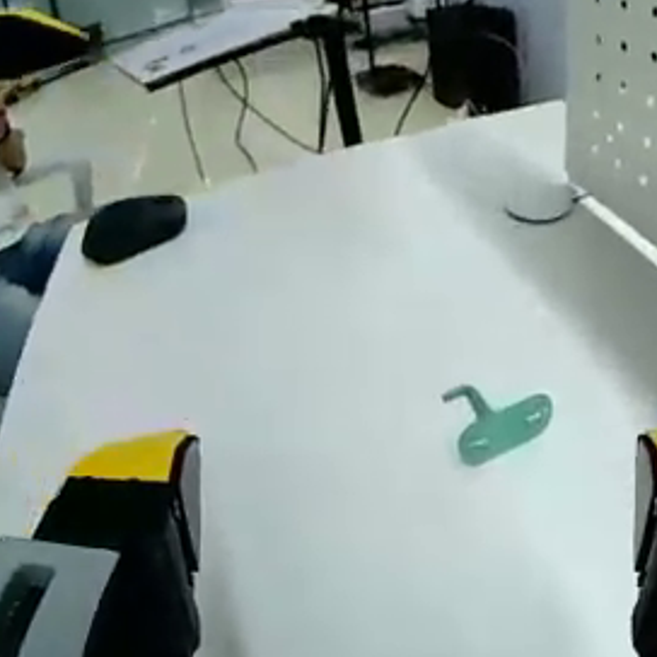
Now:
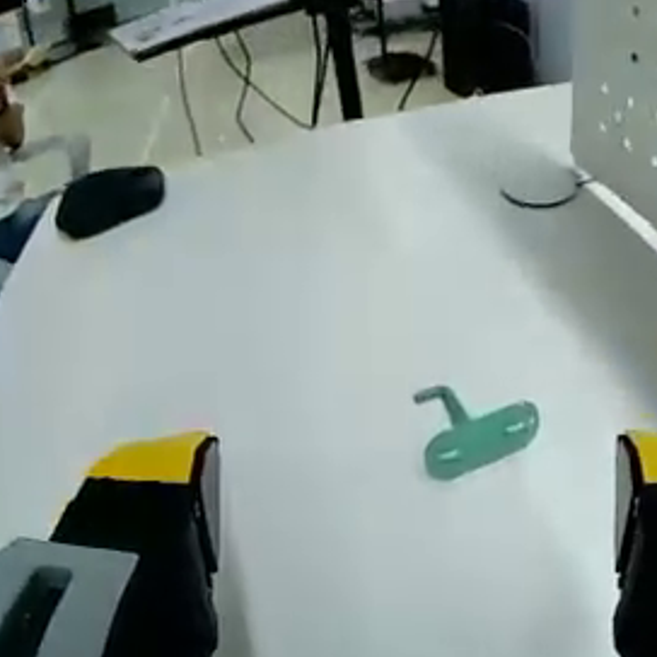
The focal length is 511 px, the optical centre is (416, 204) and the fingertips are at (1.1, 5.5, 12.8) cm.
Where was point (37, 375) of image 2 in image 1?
[81, 400]
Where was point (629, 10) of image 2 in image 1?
[618, 46]
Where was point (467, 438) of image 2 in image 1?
[492, 428]
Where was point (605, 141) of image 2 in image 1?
[597, 161]
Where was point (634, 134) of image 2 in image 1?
[624, 155]
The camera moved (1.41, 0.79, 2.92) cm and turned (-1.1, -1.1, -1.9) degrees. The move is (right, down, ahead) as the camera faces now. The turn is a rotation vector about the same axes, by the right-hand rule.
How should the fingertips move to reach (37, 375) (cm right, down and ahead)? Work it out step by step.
Match in image 1: (81, 400)
Lens distortion: too large to triangulate
Estimated depth ≈ 21.2 cm
Right of the camera ≈ -20.8 cm
Down from the camera ≈ 9.4 cm
Offset = (right, down, depth) - fingertips = (-20.8, 9.4, 21.2) - (1.1, 5.5, 12.8) = (-21.9, 3.9, 8.4) cm
Between the fingers? no
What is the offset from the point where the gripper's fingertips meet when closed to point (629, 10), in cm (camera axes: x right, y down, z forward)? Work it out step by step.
Match in image 1: (618, 46)
Lens distortion: too large to triangulate
Estimated depth ≈ 24.2 cm
Right of the camera ≈ 11.4 cm
Down from the camera ≈ -10.3 cm
Offset = (right, down, depth) - fingertips = (11.4, -10.3, 24.2) - (1.1, 5.5, 12.8) = (10.3, -15.8, 11.4) cm
Between the fingers? no
